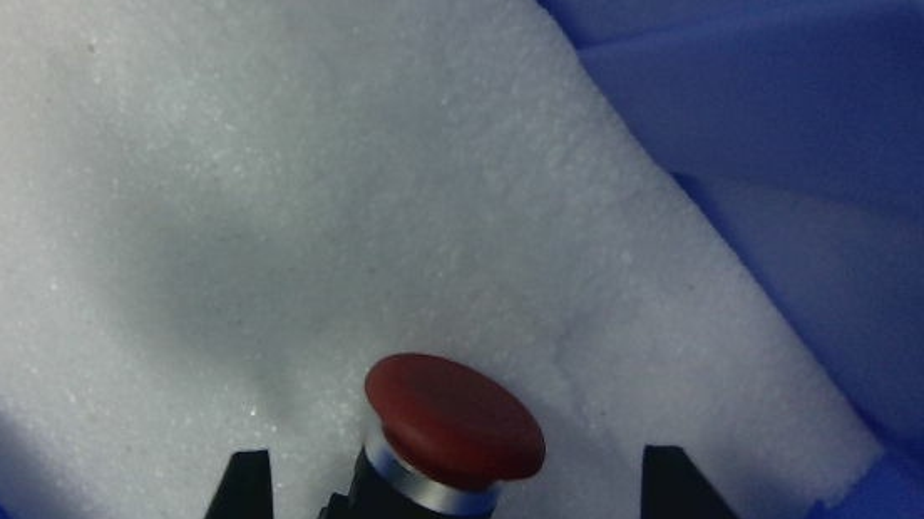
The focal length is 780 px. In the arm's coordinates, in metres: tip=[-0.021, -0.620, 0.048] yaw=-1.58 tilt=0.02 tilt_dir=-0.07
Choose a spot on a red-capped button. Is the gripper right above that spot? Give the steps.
Red-capped button: pixel (452, 422)
Going straight down, the gripper lands at: (453, 482)
Error right in the picture ≈ 0.000 m
Error up in the picture ≈ 0.016 m
Picture right, in the arm's axes = (cos(yaw), sin(yaw)) = (cos(-1.58), sin(-1.58)) = (-0.009, -1.000)
Picture up, in the arm's axes = (-sin(yaw), cos(yaw)) = (1.000, -0.009)
Move = error right × picture right + error up × picture up = 0.000 × (-0.009, -1.000) + 0.016 × (1.000, -0.009) = (0.016, 0.000) m
New position = tip + move = (-0.021, -0.620) + (0.016, 0.000) = (-0.005, -0.620) m
Distance to move = √(0.016² + 0.000²) = 0.016 m
Lined up (within 0.02 m)? 0.016 < 0.02, so yes
